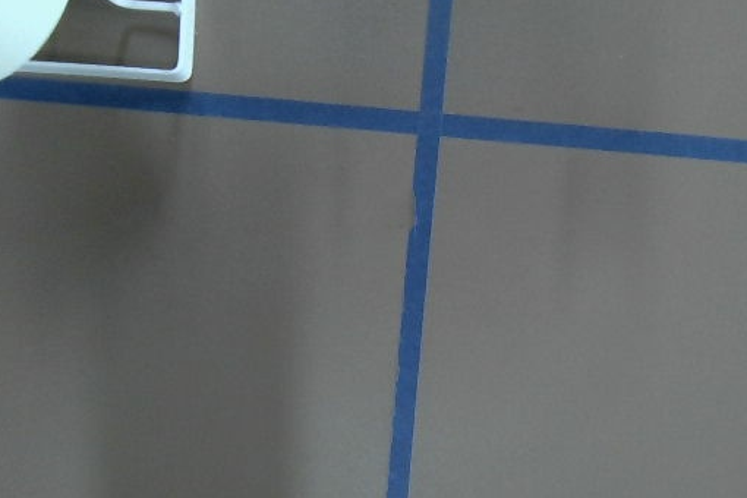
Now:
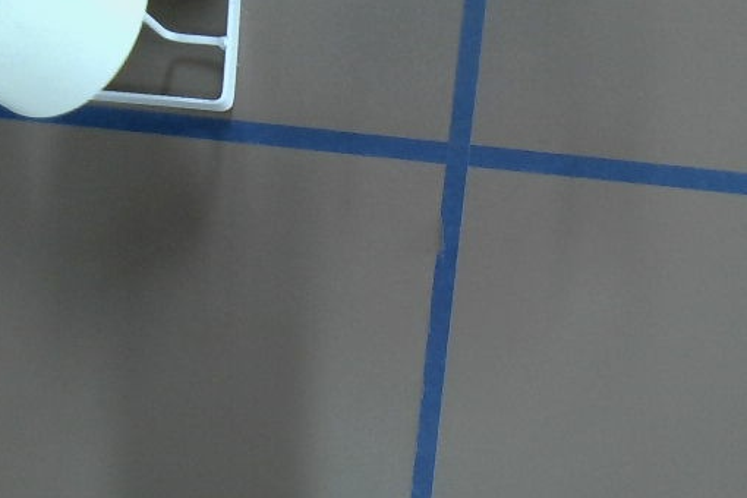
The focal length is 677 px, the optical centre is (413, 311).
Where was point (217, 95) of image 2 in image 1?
[173, 65]
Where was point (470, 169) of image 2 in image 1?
[443, 139]
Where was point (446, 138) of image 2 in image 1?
[416, 107]
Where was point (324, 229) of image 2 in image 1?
[291, 205]
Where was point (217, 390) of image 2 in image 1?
[183, 375]
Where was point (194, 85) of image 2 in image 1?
[148, 55]
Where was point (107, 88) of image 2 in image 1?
[53, 58]
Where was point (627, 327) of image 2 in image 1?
[610, 303]
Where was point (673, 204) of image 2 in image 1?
[656, 173]
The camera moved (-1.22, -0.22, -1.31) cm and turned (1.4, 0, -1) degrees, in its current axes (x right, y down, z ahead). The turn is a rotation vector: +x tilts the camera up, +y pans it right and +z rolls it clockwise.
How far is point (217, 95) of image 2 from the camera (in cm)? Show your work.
In image 1: (173, 65)
Lens distortion: small
Without the rotation = (173, 65) rotated by (-1.4, 0, 1) degrees = (179, 79)
Shift in x = 179 - 217 = -38 px
Pixels from centre = 179 - 413 = -234 px
Depth = (focal length * move right - pixels from centre * move ahead) / shift = (677 * (-1.22) - (-234) * (-1.31)) / (-38) = (-825.94 - 306.54) / (-38) = -1132.48 / (-38) = 29.8 cm
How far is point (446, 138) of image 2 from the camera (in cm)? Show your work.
In image 1: (416, 107)
Lens distortion: small
Without the rotation = (416, 107) rotated by (-1.4, 0, 1) degrees = (419, 125)
Shift in x = 419 - 446 = -27 px
Pixels from centre = 419 - 413 = 6 px
Depth = (focal length * move right - pixels from centre * move ahead) / shift = (677 * (-1.22) - 6 * (-1.31)) / (-27) = (-825.94 - (-7.86)) / (-27) = -818.08 / (-27) = 30.3 cm
